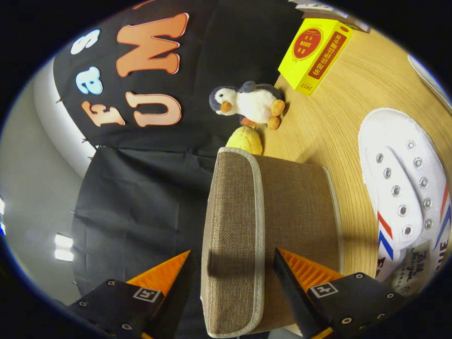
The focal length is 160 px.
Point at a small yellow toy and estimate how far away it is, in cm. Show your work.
Position in the image: (245, 140)
Endpoints: (231, 135), (261, 143)
Apparent span = sqrt((261 - 231)**2 + (143 - 135)**2) = 31 px
True span ~ 10.0 cm
Distance from the camera = focal length * true span / apparent span = 160 * 10.0 / 31 = 51.6 cm
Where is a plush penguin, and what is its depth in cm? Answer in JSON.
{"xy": [251, 103], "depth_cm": 38.7}
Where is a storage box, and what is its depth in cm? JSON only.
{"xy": [301, 213], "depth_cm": 18.3}
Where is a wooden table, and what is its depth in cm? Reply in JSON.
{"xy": [347, 113], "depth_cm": 18.3}
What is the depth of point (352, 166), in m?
0.182
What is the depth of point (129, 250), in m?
0.876
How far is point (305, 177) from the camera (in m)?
0.212
